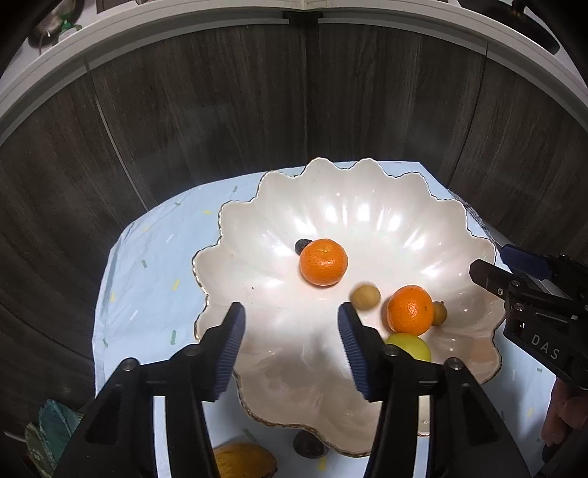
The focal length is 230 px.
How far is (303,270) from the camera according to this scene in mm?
210

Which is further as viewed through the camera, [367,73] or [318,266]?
[367,73]

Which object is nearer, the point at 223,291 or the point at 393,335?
the point at 393,335

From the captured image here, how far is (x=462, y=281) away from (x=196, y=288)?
28.6 cm

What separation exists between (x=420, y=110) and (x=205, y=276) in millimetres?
440

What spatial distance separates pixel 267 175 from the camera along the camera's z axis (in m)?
0.23

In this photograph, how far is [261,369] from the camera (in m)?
0.15

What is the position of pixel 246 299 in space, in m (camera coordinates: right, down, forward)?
(-0.042, 0.046, 0.203)

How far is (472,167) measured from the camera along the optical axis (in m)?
0.30

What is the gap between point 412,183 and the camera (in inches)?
9.18

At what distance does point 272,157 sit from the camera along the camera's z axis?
52.6cm

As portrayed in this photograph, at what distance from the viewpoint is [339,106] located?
1.425 ft

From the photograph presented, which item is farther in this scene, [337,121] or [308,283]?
[337,121]

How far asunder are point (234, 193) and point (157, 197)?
167 millimetres

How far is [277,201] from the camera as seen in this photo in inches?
9.42

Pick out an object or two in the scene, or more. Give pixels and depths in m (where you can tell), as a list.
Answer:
- orange-yellow fruit (243, 460)
- dark berry (302, 245)
- white scalloped bowl (368, 221): 0.259 m
- blurred small brown fruit (365, 296): 0.188 m
- cloth (147, 279): 0.232 m
- dark round fruit (309, 443): 0.122 m

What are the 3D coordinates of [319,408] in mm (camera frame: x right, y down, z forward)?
(20, 115, 133)
